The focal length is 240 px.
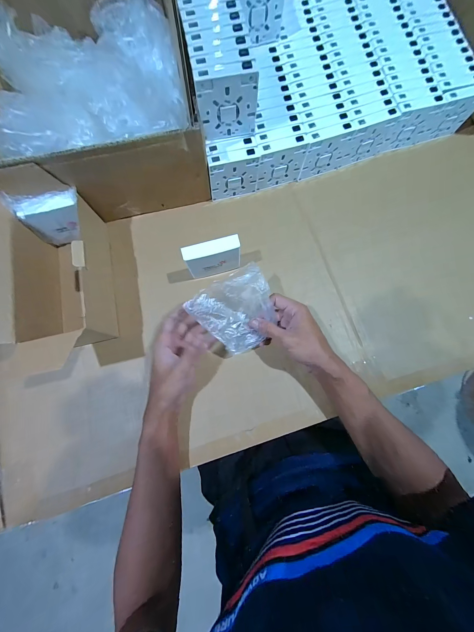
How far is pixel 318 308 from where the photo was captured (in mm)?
431

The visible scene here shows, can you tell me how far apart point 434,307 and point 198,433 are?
1.489ft

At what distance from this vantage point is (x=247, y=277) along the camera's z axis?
13.50 inches

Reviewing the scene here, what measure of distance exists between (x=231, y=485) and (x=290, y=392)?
190mm

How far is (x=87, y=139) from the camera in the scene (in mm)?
391

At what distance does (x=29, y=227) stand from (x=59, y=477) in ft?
1.245

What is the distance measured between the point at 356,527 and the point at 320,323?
26.8 cm

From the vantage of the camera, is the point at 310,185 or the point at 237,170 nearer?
the point at 237,170

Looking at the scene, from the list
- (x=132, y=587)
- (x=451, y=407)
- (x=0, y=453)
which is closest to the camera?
(x=132, y=587)

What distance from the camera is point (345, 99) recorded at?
0.411 m

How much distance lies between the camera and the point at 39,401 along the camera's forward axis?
380mm

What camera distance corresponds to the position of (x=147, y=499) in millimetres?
320

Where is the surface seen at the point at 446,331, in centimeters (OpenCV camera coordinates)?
(36.9, 2.7, 42.8)

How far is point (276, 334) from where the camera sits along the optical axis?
1.157ft

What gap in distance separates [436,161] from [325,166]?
0.878 ft

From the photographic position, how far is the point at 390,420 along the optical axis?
33.4 cm

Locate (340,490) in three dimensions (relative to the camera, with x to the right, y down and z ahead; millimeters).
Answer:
(151, 252, 360)

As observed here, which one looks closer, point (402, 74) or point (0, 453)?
point (0, 453)

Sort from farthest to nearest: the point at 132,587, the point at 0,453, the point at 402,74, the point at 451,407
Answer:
1. the point at 451,407
2. the point at 402,74
3. the point at 0,453
4. the point at 132,587

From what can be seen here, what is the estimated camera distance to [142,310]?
422mm

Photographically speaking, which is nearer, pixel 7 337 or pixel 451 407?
pixel 7 337

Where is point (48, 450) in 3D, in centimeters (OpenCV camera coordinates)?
(-28.3, 20.1, 37.5)

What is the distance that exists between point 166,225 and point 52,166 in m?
0.173
